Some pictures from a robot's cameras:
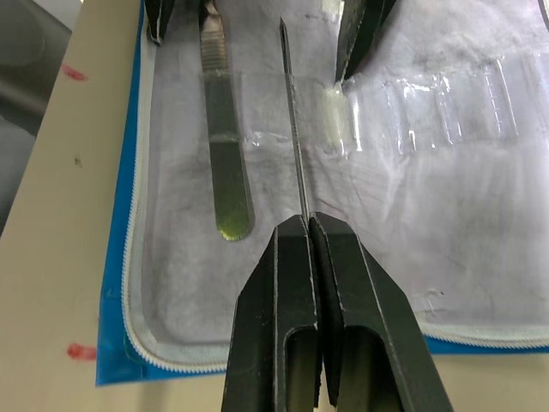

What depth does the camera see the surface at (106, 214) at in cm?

11.8 centimeters

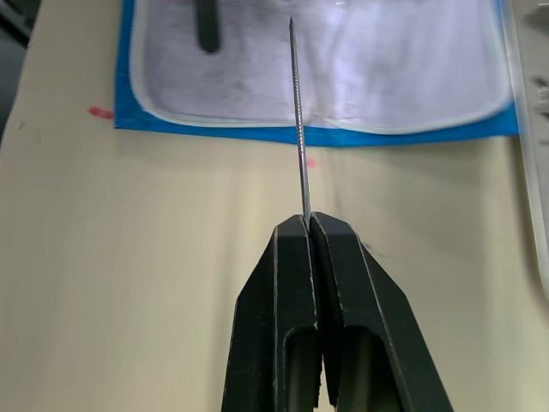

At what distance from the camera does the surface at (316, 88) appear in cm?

16.7 centimeters

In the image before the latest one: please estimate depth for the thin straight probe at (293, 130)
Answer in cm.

13.0 centimeters

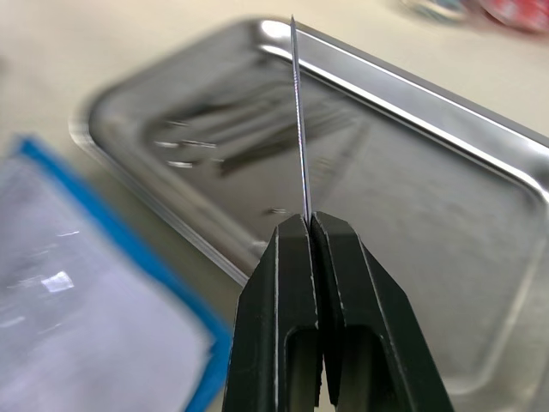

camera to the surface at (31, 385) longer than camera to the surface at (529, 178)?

no

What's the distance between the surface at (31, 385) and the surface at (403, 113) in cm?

28.5 centimeters

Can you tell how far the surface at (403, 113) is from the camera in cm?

26.9 centimeters

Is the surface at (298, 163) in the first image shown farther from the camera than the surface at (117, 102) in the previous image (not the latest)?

no

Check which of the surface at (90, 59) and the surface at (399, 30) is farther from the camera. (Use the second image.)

the surface at (399, 30)

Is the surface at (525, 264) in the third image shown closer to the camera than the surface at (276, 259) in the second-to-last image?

no

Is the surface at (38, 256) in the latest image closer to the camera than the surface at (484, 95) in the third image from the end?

no

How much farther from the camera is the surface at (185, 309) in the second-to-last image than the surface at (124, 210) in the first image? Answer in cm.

3.5 centimeters

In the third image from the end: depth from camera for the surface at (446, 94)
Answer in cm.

13.4 centimeters

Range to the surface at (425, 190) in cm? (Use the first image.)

12.6 centimeters

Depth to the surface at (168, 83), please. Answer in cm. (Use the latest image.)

26.3 centimeters

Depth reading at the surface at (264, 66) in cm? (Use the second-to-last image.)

16.2 centimeters

